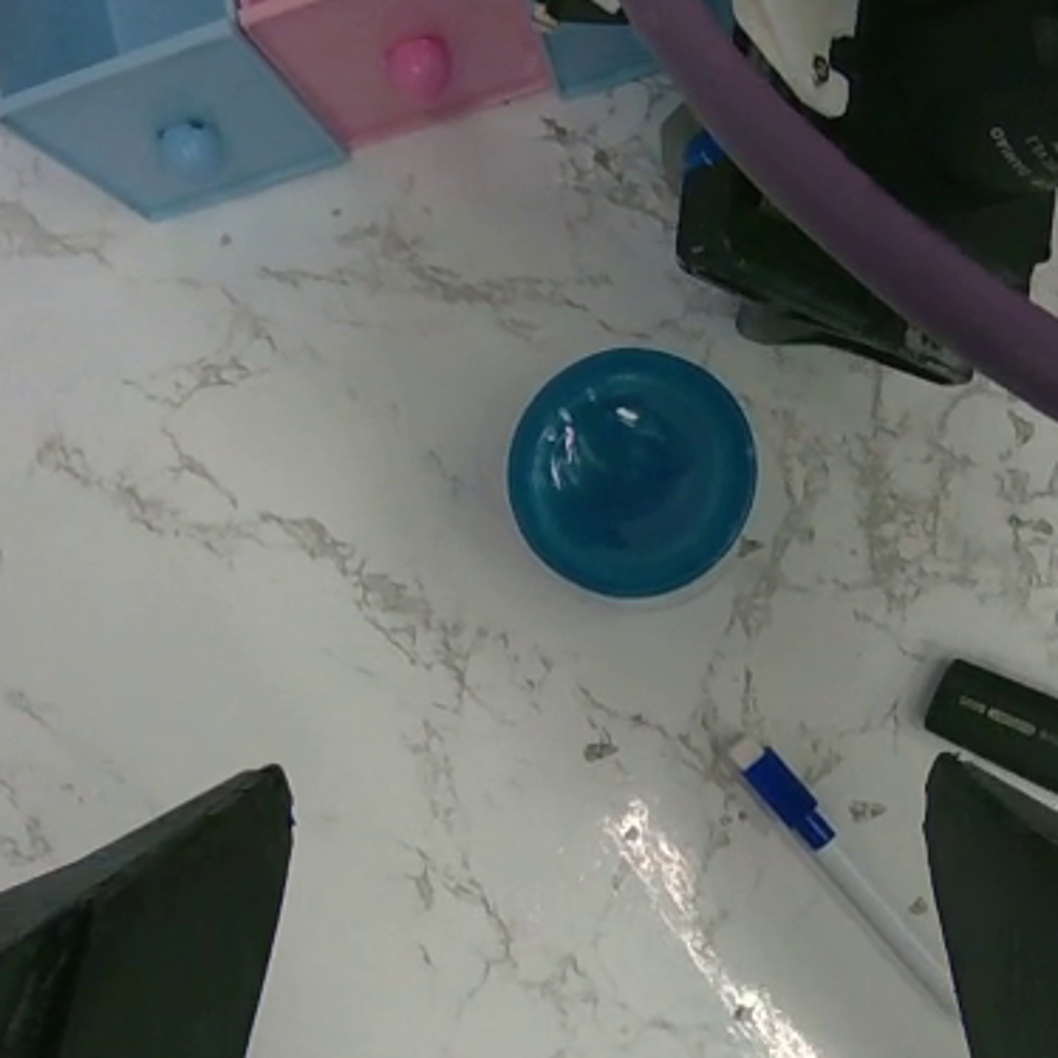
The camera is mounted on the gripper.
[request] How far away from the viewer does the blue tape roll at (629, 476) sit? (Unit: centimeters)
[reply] 28.3 cm
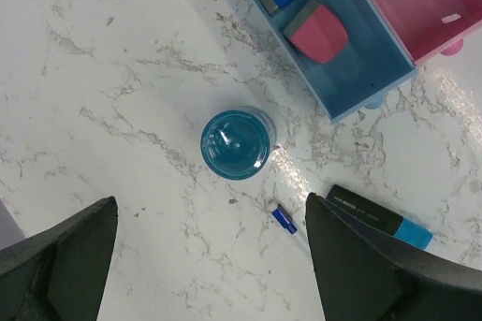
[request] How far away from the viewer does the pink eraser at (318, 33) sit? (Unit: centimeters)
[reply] 33.8 cm
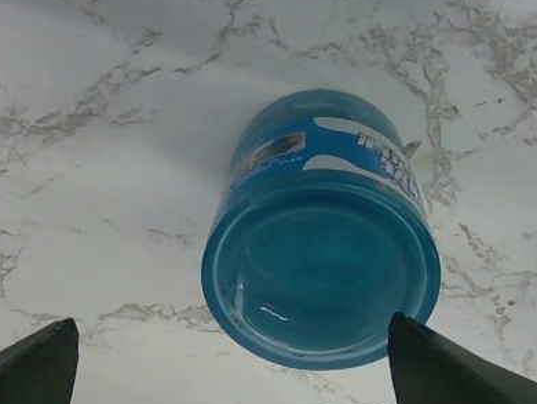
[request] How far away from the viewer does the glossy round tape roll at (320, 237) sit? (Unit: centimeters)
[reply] 13.7 cm
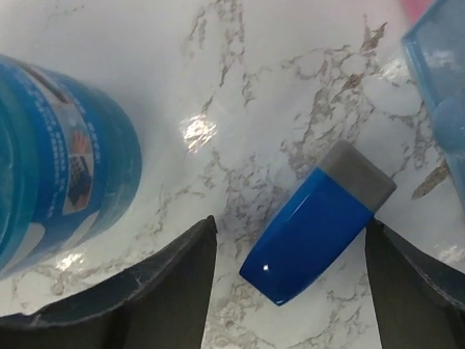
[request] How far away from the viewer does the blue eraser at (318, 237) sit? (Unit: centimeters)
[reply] 12.6 cm
